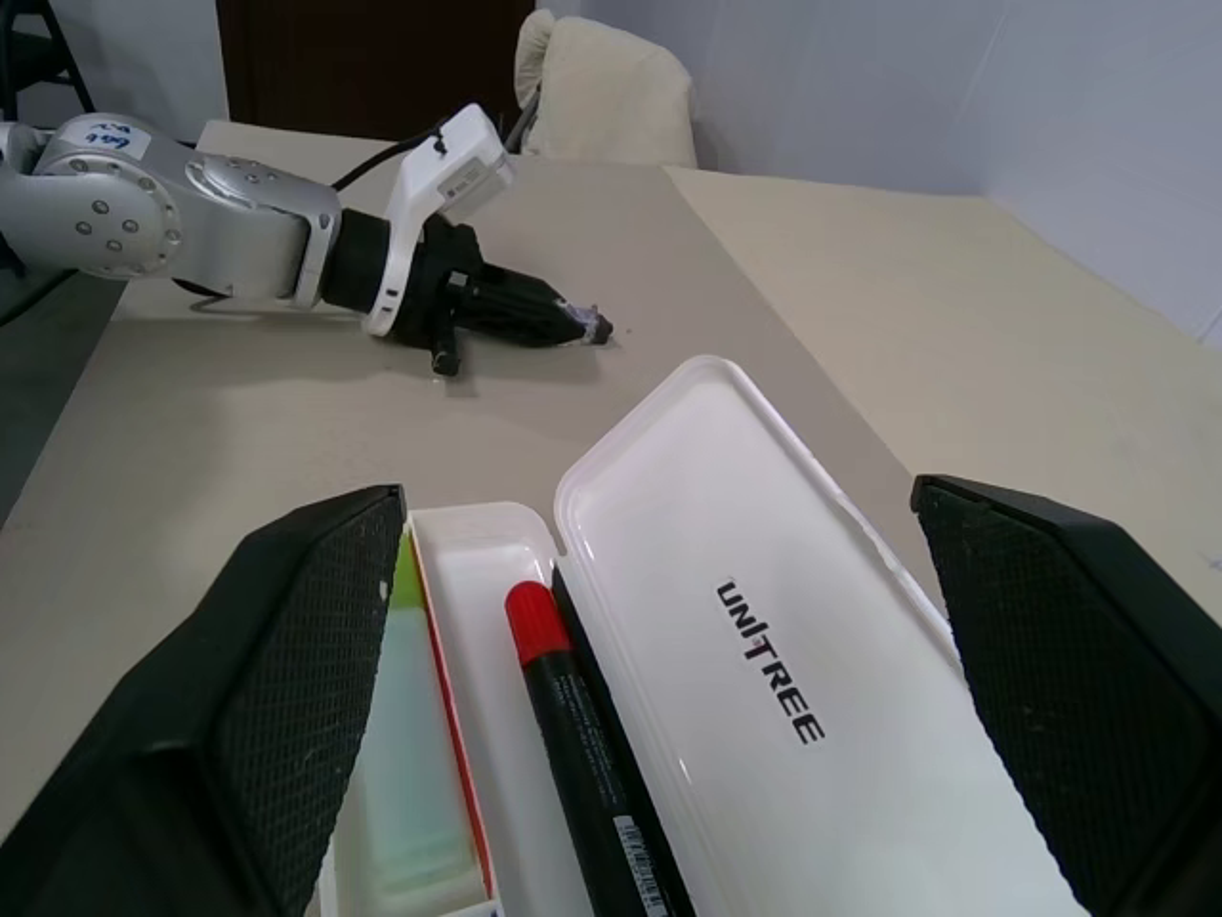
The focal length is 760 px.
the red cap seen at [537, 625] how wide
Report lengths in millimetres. Around 16 millimetres across.
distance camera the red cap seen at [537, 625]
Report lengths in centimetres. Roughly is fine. Its depth is about 24 centimetres.
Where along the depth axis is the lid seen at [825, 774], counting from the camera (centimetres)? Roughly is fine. 19 centimetres from the camera.
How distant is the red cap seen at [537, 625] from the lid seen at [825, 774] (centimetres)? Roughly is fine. roughly 10 centimetres
